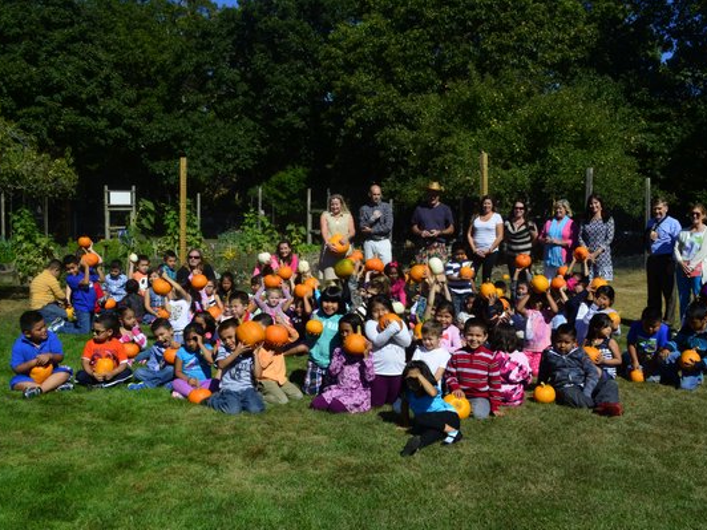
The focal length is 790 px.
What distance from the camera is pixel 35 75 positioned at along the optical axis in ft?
117

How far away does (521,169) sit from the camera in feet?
72.4

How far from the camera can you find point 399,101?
32.0 metres

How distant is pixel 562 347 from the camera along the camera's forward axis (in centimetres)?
805

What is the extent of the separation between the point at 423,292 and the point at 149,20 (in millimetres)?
41534

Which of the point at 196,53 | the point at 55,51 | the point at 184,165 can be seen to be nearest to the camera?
the point at 184,165

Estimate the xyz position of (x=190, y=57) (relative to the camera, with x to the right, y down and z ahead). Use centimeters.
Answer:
(-887, -1130, 4341)

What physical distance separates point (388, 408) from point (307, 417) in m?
0.84

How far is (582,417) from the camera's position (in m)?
7.39

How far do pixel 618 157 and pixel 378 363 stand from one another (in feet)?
54.4

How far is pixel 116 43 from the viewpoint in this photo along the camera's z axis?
40343mm

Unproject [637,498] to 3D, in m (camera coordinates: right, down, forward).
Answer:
(1.90, 1.57, 5.32)

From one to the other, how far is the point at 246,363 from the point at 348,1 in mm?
38448

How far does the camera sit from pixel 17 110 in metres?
36.1

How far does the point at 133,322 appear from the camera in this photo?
416 inches

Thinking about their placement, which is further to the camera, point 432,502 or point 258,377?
point 258,377

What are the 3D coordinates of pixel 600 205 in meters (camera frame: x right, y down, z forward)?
(3.46, -0.84, 11.13)

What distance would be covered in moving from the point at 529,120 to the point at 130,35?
28.2 m

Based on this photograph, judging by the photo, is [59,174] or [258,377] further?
[59,174]

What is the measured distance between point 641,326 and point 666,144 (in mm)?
24739

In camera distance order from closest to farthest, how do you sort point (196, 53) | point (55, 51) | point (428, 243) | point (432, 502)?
point (432, 502)
point (428, 243)
point (55, 51)
point (196, 53)

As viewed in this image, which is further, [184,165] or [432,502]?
[184,165]

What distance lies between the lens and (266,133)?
141ft
